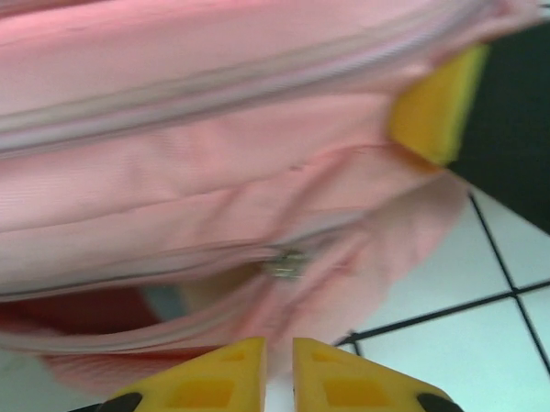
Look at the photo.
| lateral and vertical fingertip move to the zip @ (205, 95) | left by 0.022 m, then up by 0.058 m |
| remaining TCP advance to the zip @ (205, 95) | 0.042 m |
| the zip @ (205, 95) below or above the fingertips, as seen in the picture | above |
